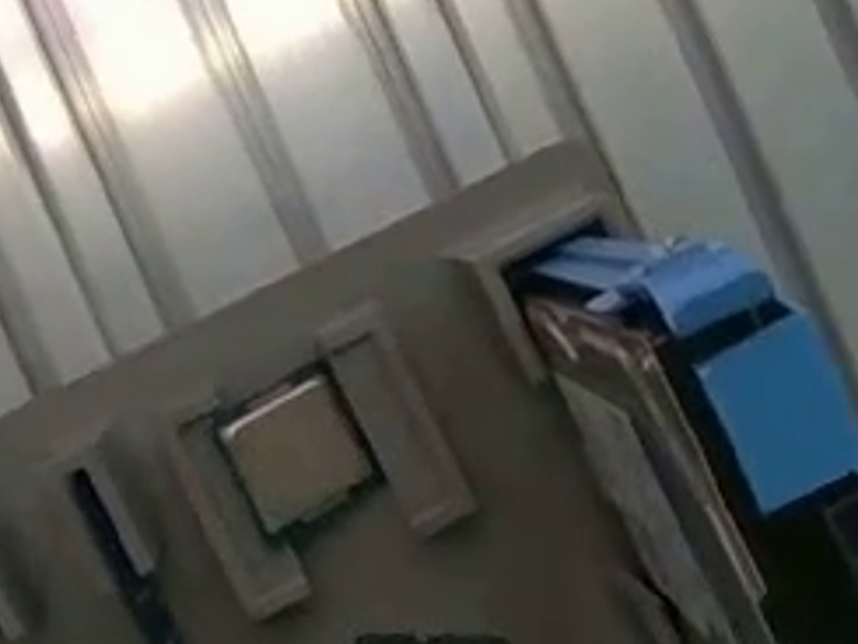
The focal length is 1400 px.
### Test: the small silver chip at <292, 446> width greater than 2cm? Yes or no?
yes

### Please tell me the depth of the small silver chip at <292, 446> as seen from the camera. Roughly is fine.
14in

